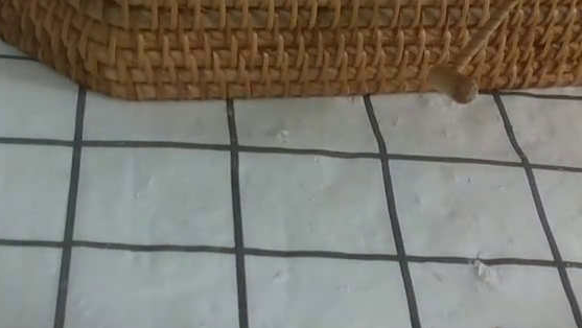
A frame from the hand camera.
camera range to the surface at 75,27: 28.0 centimeters
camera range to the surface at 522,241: 28.5 centimeters
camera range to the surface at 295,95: 31.1 centimeters
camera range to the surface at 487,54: 31.8 centimeters
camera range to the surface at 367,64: 30.7 centimeters
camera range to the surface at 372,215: 28.1 centimeters
